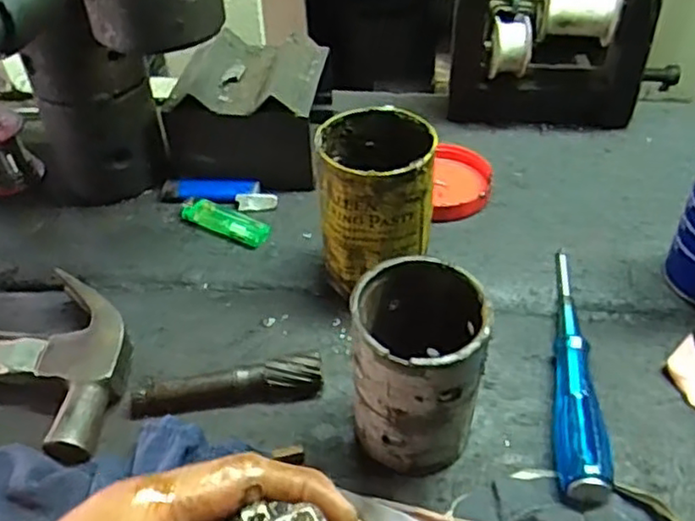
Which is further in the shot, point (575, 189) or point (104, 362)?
point (575, 189)

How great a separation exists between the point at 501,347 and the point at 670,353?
0.11 metres

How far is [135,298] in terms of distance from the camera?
486 millimetres

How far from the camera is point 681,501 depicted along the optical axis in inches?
13.80

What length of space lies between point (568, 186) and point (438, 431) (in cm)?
30.4

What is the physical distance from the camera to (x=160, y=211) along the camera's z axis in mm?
552

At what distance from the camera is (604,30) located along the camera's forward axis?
1.801 feet

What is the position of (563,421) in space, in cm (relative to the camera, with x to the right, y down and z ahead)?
(12.0, 9.0, 37.0)

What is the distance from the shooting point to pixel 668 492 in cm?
35.5

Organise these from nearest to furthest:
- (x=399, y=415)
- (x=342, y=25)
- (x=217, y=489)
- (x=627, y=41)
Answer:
(x=217, y=489)
(x=399, y=415)
(x=627, y=41)
(x=342, y=25)

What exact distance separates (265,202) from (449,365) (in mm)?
289

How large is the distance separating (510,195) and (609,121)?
0.474 ft

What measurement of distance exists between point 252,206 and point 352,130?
0.448 feet

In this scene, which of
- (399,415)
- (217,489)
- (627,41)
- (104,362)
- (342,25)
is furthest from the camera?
(342,25)

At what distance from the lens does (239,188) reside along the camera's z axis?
0.55 meters

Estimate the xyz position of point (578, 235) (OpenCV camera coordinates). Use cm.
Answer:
(17.9, -1.9, 51.4)

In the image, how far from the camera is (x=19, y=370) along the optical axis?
1.364ft

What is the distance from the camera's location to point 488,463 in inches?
14.78

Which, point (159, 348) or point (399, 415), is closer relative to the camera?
point (399, 415)

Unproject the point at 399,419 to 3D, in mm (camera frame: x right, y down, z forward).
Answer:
(26, 80, 332)

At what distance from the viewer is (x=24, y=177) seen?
1.933ft

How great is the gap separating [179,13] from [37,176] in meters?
0.26

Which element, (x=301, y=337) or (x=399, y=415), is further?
(x=301, y=337)
